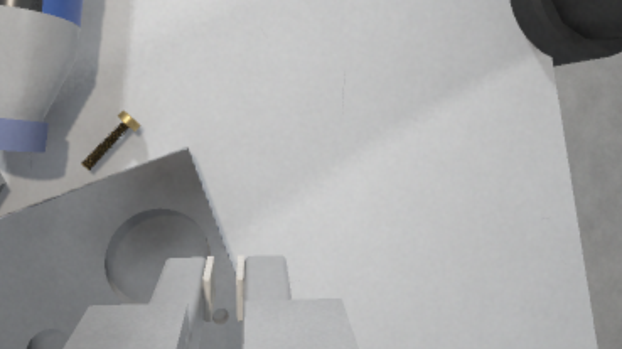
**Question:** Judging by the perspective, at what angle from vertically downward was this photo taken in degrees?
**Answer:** 18°

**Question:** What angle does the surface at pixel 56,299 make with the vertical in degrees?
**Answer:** 90°

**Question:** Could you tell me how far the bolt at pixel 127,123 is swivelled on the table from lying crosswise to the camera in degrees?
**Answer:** 47°

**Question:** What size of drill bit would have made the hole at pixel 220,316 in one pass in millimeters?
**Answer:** 8 mm

